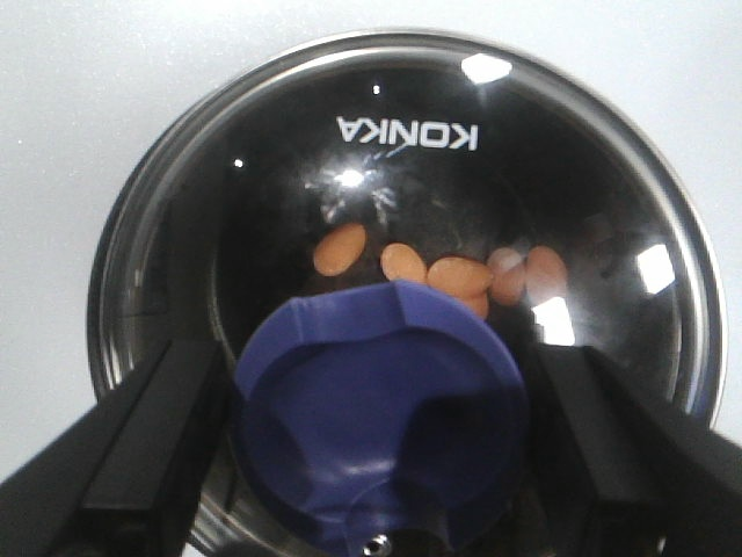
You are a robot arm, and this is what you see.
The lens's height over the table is 24.9 centimeters.
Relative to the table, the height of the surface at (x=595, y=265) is 7.5 centimeters.
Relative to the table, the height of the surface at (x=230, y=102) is 8.2 centimeters.
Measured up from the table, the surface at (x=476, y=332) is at 16.1 centimeters.
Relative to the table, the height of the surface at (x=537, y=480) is 16.1 centimeters.
